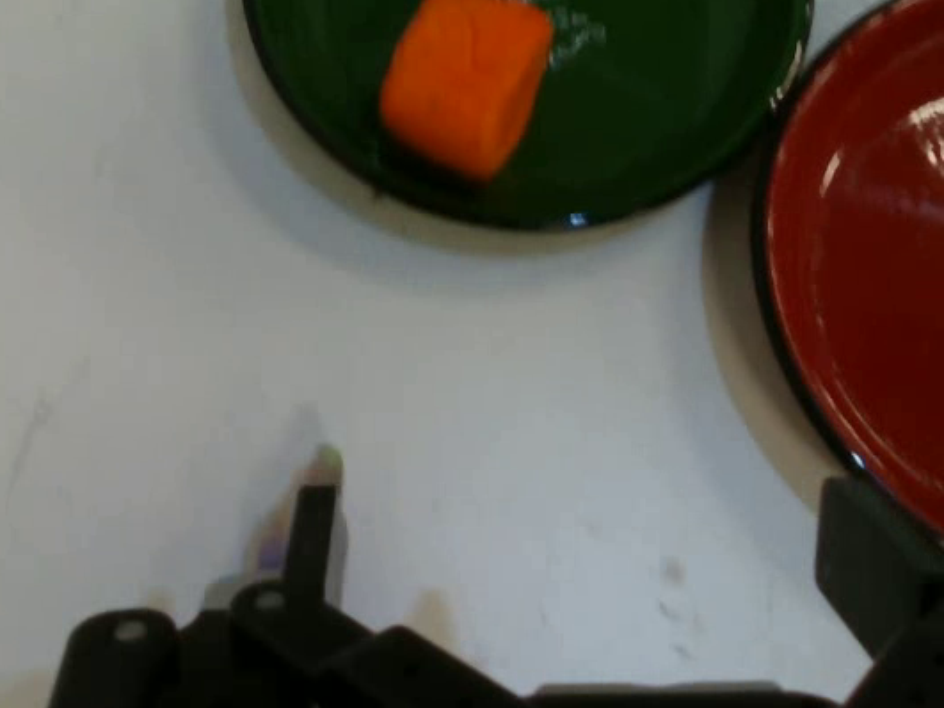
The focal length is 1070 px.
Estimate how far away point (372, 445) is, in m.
0.40
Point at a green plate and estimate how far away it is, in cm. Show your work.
Pixel: (678, 2)
Opposite edges: (264, 64), (799, 64)
Size in the image = 799 - 264 = 535 px
Actual size: about 20.2 cm
Depth = focal length * actual size / size in the image = 1070 * 20.2 / 535 = 40.4 cm
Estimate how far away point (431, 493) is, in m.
0.39
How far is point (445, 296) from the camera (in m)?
0.41
